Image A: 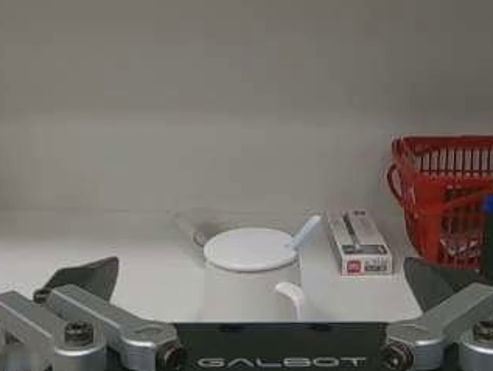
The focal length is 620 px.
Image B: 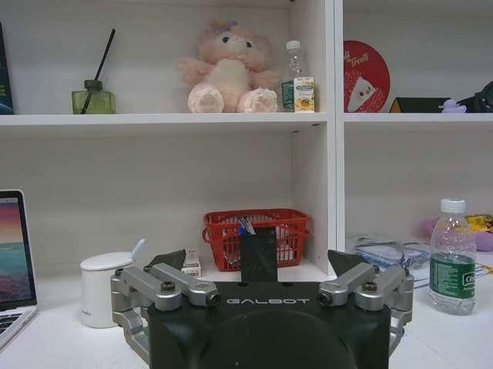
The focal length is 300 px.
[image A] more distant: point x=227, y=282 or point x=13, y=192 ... Point x=13, y=192
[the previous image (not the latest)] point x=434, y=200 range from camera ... 68.0 cm
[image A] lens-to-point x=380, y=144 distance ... 84.1 cm
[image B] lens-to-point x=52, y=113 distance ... 74.7 cm
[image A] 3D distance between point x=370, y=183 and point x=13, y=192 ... 51.9 cm
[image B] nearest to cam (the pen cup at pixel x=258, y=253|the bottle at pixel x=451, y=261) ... The bottle
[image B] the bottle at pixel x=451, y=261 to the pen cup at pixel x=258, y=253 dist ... 31.2 cm
